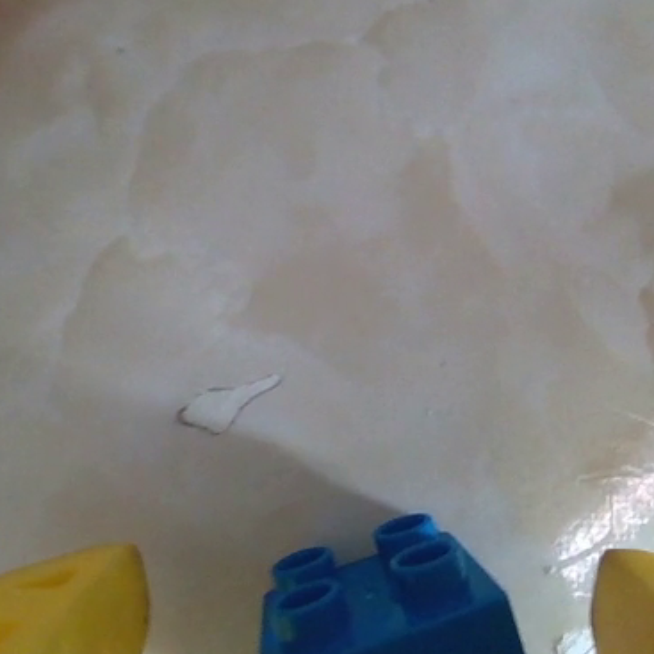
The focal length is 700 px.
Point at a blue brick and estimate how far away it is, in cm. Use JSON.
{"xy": [389, 649], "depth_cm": 8.1}
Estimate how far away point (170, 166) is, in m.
0.112
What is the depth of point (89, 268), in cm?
11.0
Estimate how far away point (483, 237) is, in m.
0.118
